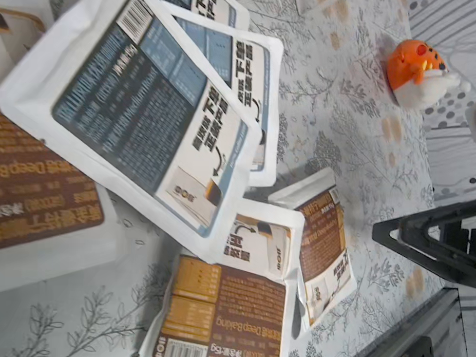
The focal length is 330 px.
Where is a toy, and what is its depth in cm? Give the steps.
Position in the image: (421, 80)
Opposite edges: (411, 40), (437, 101)
Size in pixels = sqrt((437 - 411)^2 + (101 - 40)^2) = 66 px
Physical size: about 8.3 cm
Depth = focal length * physical size / size in pixels = 330 * 8.3 / 66 = 41.5 cm
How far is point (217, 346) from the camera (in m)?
0.173
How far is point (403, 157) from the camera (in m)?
0.485
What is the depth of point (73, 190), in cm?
13.8
